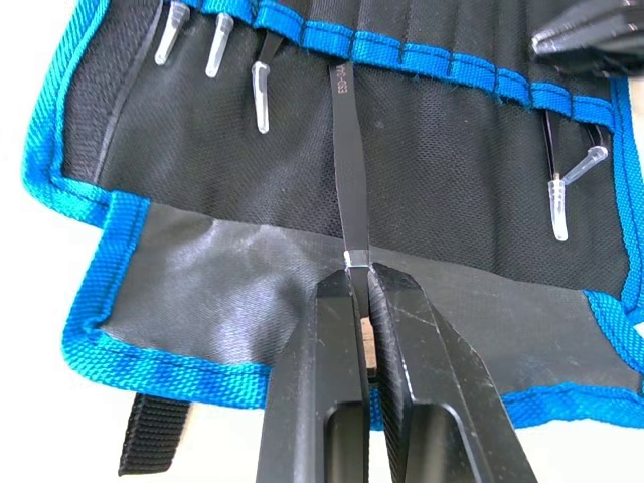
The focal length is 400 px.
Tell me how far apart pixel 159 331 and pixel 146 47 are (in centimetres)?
8.5

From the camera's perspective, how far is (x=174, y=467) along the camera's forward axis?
0.326ft

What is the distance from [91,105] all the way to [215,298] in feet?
0.217

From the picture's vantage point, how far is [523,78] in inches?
6.03

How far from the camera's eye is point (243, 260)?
112 millimetres

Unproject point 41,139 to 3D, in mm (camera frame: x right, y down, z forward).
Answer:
(-77, -28, 107)

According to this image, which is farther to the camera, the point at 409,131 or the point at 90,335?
the point at 409,131

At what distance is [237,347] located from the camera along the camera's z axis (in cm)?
10.0

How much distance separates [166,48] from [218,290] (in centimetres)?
7.6

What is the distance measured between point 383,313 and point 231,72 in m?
0.093

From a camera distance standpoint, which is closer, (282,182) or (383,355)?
(383,355)

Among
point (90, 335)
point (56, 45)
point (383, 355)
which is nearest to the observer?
point (383, 355)

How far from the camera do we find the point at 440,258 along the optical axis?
130mm

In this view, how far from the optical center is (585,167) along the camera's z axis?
15.1 cm

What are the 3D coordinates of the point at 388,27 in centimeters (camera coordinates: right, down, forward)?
(2.4, -7.7, 14.2)

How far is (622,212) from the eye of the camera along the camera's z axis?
0.152 metres

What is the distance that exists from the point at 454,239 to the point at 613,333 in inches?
2.54

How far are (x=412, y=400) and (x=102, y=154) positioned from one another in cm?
10.2

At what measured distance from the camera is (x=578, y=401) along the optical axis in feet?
0.399

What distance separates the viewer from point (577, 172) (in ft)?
0.493

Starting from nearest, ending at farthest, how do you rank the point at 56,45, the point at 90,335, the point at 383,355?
the point at 383,355, the point at 90,335, the point at 56,45

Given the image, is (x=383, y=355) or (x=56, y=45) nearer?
(x=383, y=355)

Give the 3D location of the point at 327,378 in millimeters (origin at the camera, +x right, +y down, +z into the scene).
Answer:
(1, 21, 60)
